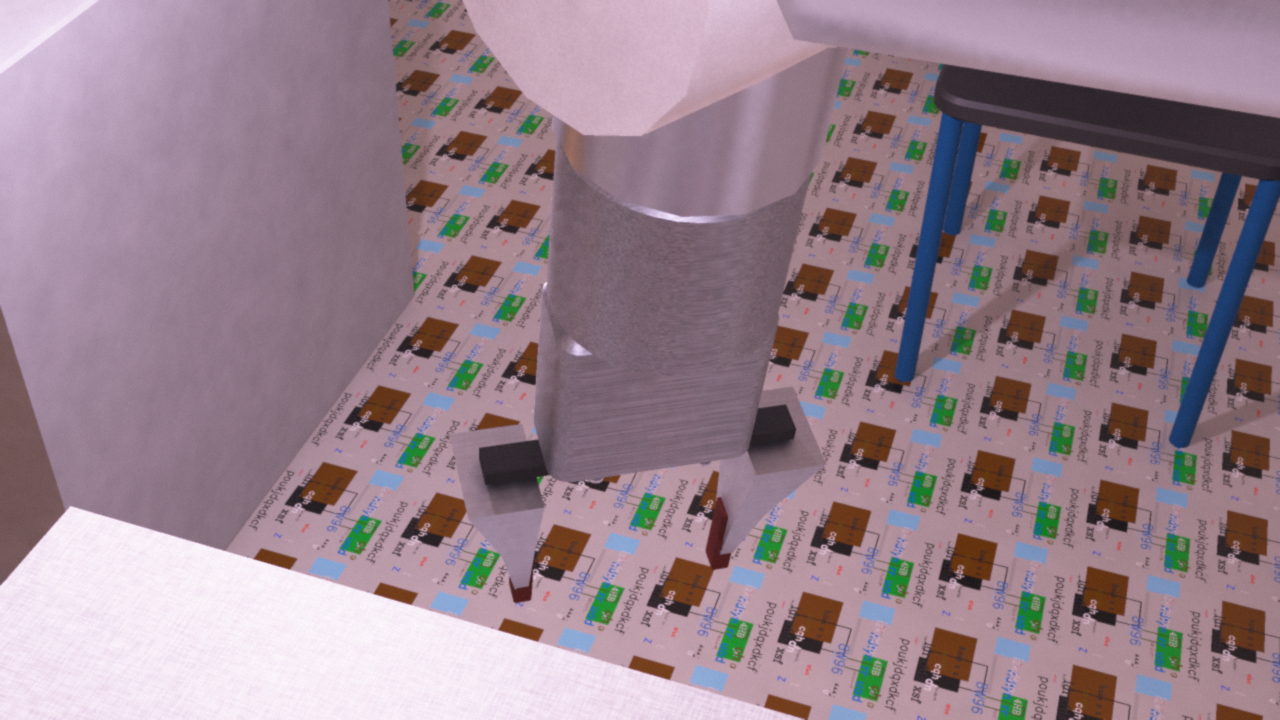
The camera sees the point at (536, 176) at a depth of 8.2 feet.
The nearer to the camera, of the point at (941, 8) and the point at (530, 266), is the point at (941, 8).
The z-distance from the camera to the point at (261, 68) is 5.5 feet.
